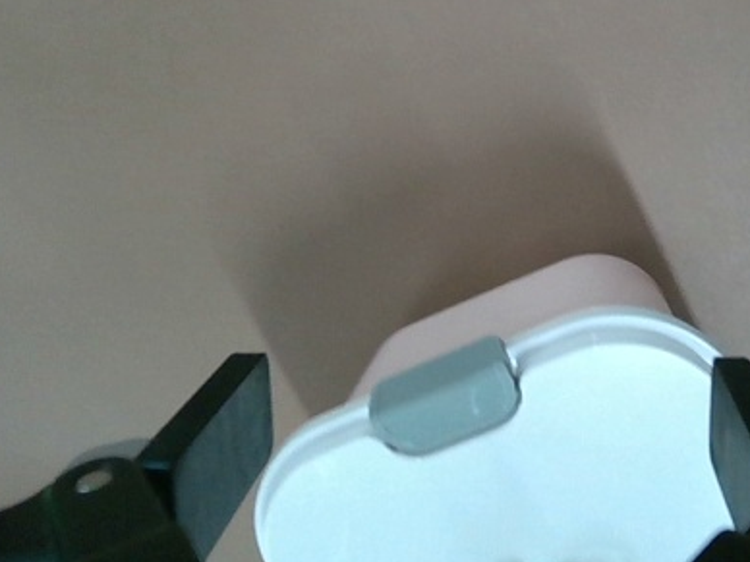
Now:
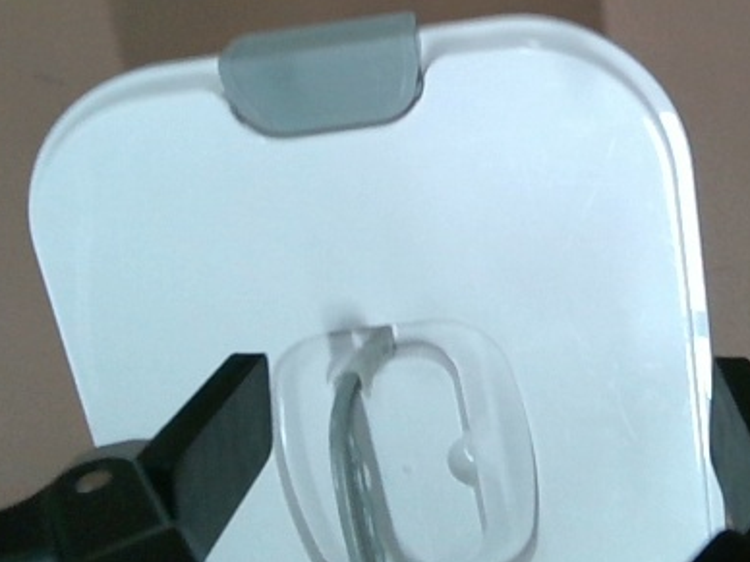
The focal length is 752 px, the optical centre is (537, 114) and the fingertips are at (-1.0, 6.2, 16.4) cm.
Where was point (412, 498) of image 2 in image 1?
out of view
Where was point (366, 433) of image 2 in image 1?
out of view
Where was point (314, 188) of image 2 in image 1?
[461, 482]
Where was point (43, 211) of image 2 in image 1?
[273, 550]
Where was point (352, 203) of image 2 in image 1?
[492, 485]
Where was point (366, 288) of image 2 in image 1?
[517, 547]
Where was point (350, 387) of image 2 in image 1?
out of view
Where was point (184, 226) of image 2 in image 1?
[375, 534]
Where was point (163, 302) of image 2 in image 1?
out of view
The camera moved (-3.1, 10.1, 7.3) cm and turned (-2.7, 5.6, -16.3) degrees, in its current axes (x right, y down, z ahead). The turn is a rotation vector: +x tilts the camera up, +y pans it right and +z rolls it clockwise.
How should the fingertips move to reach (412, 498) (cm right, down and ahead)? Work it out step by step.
Match in image 1: out of view, so can't triangulate
Estimated depth ≈ 29.4 cm
Right of the camera ≈ -4.9 cm
Down from the camera ≈ 15.2 cm
Offset = (right, down, depth) - fingertips = (-4.9, 15.2, 29.4) - (-1.0, 6.2, 16.4) = (-3.9, 9.0, 13.0) cm
Between the fingers? no
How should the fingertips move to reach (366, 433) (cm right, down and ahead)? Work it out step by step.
Match in image 1: out of view, so can't triangulate
Estimated depth ≈ 28.5 cm
Right of the camera = (x - centre x) * depth / focal length = (366 - 537) * 28.5 / 752 = -6.5 cm
Down from the camera = (y - centre y) * depth / focal length = (433 - 114) * 28.5 / 752 = 12.1 cm
Offset = (right, down, depth) - fingertips = (-6.5, 12.1, 28.5) - (-1.0, 6.2, 16.4) = (-5.5, 5.9, 12.1) cm
Between the fingers? no
